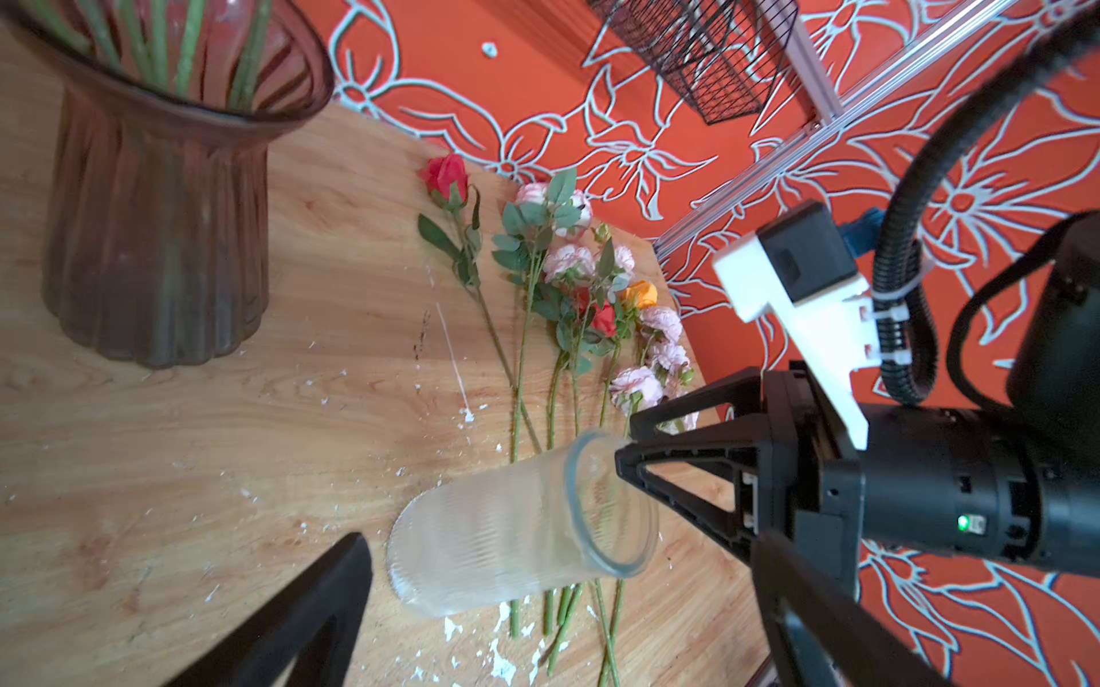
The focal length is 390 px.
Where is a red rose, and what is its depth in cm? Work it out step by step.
Pixel: (444, 173)
Edge pixels: (426, 187), (467, 174)
Apparent size = √((467 - 426)² + (187 - 174)²) = 43 px
Physical size ≈ 5.1 cm
Depth = focal length · physical size / apparent size = 390 · 5.1 / 43 = 46.3 cm
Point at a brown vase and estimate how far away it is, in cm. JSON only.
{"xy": [154, 261], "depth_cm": 18.9}
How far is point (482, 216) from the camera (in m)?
0.544
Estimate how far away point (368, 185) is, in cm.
43.1
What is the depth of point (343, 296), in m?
0.358
